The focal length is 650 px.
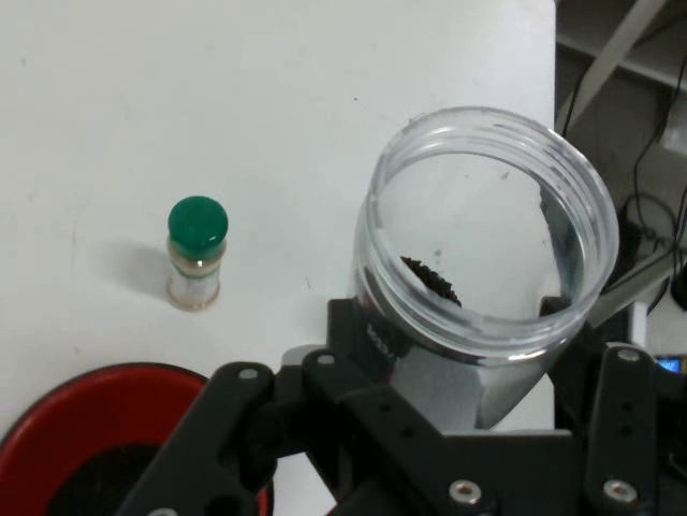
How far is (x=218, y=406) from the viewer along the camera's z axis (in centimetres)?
12.7

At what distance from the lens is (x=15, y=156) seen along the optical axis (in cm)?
50.6

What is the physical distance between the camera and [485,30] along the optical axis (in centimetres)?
71.1

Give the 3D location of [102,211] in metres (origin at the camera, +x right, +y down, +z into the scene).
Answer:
(-0.186, -0.035, 0.501)

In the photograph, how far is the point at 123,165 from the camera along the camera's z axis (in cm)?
52.4

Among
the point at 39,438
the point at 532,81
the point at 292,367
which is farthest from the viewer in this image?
the point at 532,81

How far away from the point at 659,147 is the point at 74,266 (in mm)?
1381

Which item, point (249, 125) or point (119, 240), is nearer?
point (119, 240)

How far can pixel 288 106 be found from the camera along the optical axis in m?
0.593

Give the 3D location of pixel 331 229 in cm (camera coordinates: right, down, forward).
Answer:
(-1.1, -2.3, 54.1)

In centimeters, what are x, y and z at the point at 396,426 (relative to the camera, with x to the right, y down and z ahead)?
(0.9, 2.9, 11.1)

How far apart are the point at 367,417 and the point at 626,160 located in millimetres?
1481

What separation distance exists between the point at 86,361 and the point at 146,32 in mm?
313

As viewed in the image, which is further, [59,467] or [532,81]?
[532,81]

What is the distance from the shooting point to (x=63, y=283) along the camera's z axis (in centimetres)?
46.8

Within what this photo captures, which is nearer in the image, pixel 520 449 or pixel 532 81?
pixel 520 449

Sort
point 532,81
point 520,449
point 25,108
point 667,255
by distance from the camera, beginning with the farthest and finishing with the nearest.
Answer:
point 667,255
point 532,81
point 25,108
point 520,449

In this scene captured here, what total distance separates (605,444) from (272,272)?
41.2 cm

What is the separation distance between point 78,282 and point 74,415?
0.391 ft

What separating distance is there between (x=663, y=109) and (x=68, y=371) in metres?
1.514

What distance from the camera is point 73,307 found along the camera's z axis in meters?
0.461

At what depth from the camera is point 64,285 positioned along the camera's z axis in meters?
0.468

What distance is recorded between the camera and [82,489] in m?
0.397
